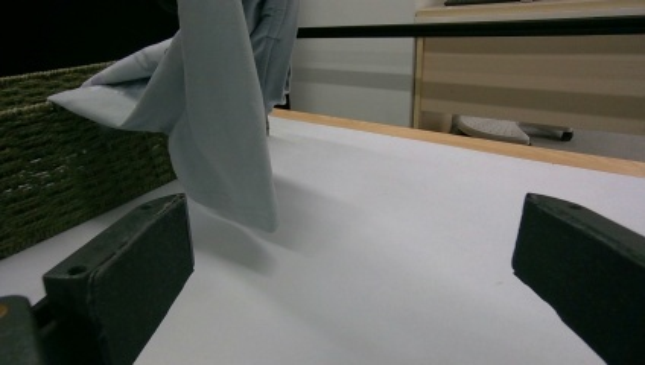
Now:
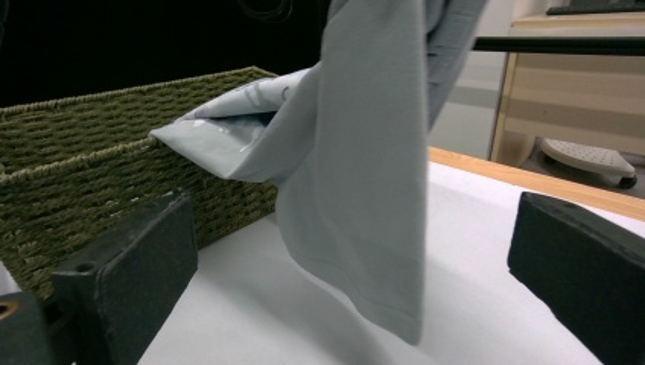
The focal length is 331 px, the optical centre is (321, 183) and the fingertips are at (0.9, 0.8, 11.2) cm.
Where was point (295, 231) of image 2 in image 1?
[187, 171]
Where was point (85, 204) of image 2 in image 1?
out of view
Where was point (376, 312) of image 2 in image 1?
[244, 215]
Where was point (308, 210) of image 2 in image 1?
[193, 148]
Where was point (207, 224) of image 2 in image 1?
[117, 185]
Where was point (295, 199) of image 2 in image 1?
[182, 143]
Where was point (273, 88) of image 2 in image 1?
[156, 51]
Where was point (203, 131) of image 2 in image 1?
[99, 94]
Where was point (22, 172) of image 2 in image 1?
out of view
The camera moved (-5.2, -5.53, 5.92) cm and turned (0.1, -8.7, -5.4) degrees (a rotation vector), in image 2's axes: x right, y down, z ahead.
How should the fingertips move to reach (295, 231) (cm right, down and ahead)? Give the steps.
Match in image 1: (187, 171)
Lens distortion: small
Without the rotation = (187, 171) rotated by (-0.1, 8.7, 5.4) degrees = (244, 162)
Disparity in y = 162 − 231 = -69 px
Pixels from centre = 162 − 183 = -21 px
Depth = (focal length × move down − pixels from centre × move ahead) / disparity = (331 × (-5.53) − (-21) × 5.92) / (-69) = (-1830.43 − (-124.32)) / (-69) = -1706.11 / (-69) = 24.7 cm
Right of the camera = (x − centre x) × depth / focal length = (295 − 321) × 24.7 / 331 = -1.9 cm
Down from the camera = (y − centre y) × depth / focal length = (231 − 183) × 24.7 / 331 = 3.6 cm
Offset = (right, down, depth) − fingertips = (-1.9, 3.6, 24.7) − (0.9, 0.8, 11.2) = (-2.8, 2.8, 13.5) cm
If I closed now, would that point be between the fingertips? no
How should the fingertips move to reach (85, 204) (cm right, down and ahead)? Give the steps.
Match in image 1: out of view, so can't triangulate
Estimated depth ≈ 24.9 cm
Right of the camera = (x − centre x) × depth / focal length = (85 − 321) × 24.9 / 331 = -17.8 cm
Down from the camera = (y − centre y) × depth / focal length = (204 − 183) × 24.9 / 331 = 1.6 cm
Offset = (right, down, depth) − fingertips = (-17.8, 1.6, 24.9) − (0.9, 0.8, 11.2) = (-18.7, 0.8, 13.7) cm
If I closed now, would that point be between the fingertips? no
